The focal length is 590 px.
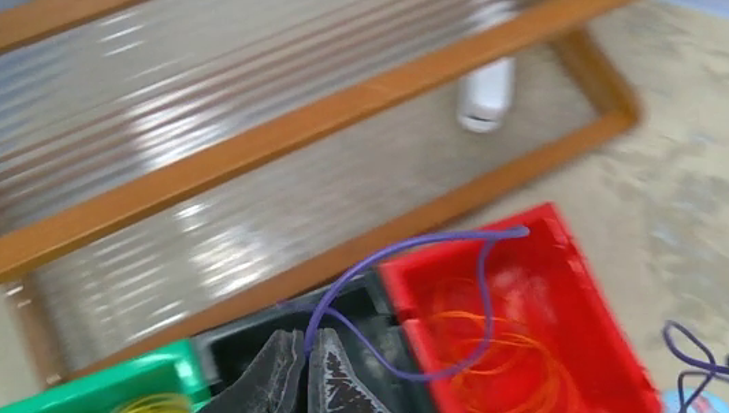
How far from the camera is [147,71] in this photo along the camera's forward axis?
49.1cm

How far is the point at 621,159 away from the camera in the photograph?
50.9cm

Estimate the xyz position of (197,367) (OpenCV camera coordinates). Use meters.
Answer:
(-0.096, 0.093, 0.330)

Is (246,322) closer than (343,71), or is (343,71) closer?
(246,322)

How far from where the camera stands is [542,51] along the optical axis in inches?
21.37

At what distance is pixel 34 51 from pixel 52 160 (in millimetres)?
109

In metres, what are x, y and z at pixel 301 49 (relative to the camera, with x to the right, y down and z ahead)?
(-0.055, -0.134, 0.513)

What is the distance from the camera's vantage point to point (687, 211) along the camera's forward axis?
49.6 centimetres

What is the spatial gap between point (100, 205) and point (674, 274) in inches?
16.74

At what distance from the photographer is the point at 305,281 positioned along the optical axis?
415 mm

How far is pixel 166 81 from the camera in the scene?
487mm

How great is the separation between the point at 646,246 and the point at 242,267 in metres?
0.32

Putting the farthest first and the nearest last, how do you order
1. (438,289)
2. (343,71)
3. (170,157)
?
1. (343,71)
2. (170,157)
3. (438,289)

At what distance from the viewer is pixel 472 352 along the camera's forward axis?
41.5 cm

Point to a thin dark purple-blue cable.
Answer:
(487,307)

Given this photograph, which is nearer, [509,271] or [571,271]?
[571,271]

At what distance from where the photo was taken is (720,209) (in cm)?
50.0

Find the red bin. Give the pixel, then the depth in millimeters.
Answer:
(531, 348), 422 millimeters

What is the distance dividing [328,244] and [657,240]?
10.48 inches

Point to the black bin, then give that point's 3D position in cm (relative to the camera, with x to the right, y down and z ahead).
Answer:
(356, 313), at (-0.5, 6.7, 36.2)
